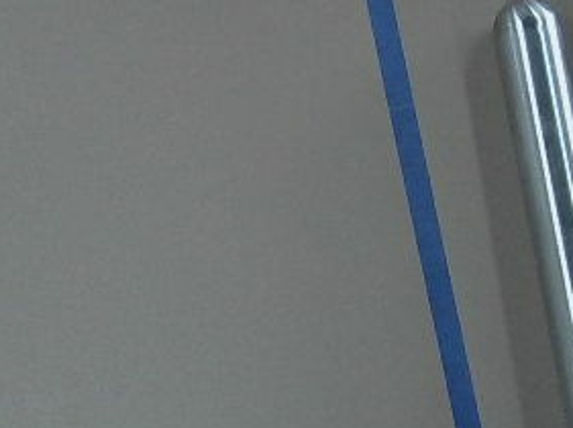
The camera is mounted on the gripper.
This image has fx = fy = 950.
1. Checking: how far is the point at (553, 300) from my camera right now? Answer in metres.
0.348 m
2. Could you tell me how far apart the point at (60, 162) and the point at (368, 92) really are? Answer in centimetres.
12.1 cm
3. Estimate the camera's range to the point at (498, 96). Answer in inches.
13.9 in
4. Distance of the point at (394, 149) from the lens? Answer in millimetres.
358 mm
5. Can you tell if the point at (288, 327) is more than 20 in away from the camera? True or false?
False
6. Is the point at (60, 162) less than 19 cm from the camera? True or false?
False
